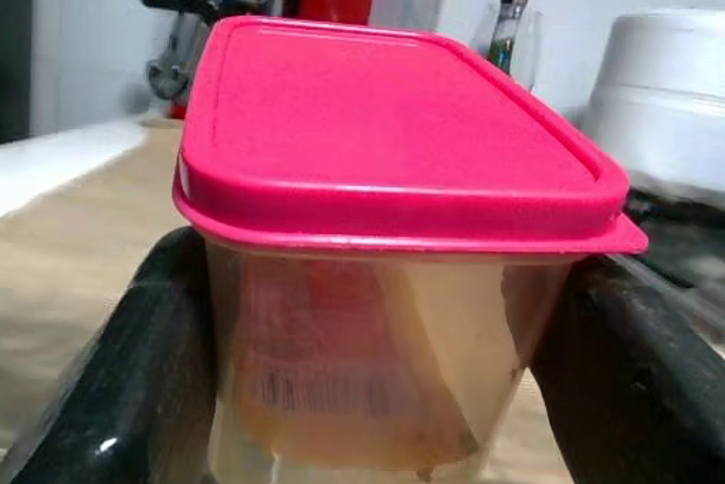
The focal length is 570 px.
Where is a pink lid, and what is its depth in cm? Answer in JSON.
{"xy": [335, 138], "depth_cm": 8.1}
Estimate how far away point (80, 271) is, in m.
0.248
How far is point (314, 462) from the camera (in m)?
0.103
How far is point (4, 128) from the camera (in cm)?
72.7
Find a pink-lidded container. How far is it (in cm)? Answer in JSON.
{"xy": [395, 209], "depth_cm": 6.8}
